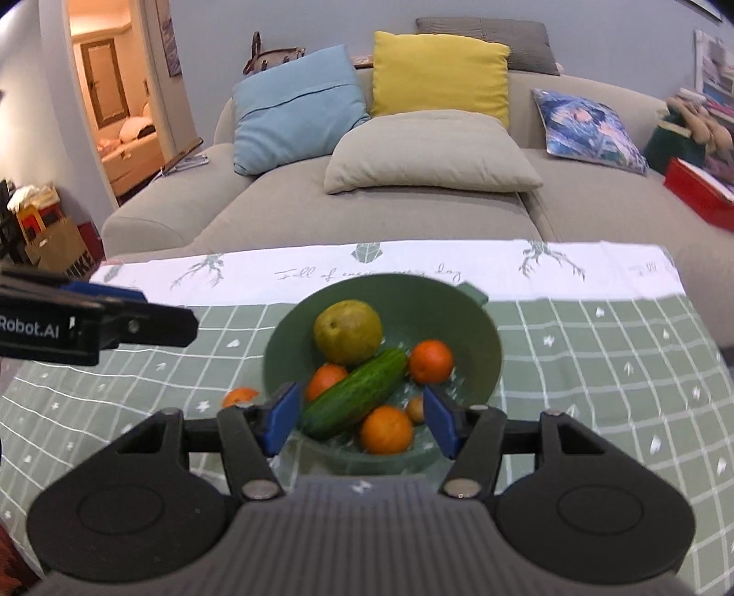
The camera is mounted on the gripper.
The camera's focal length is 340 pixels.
which farther the spot at pixel (207, 339) or the spot at pixel (634, 423): The spot at pixel (207, 339).
which farther the spot at pixel (238, 125) or the spot at pixel (554, 314): The spot at pixel (238, 125).
which farther the spot at pixel (428, 132) or the spot at pixel (425, 32): The spot at pixel (425, 32).
range the spot at pixel (428, 132) to the spot at pixel (201, 210): 22.8 in.
camera range to the spot at pixel (201, 210): 30.5 in.
d(the spot at pixel (634, 423), the spot at pixel (425, 32)): 51.5 in.
the spot at pixel (554, 314) ↔ the spot at pixel (207, 339) distance: 17.6 in.
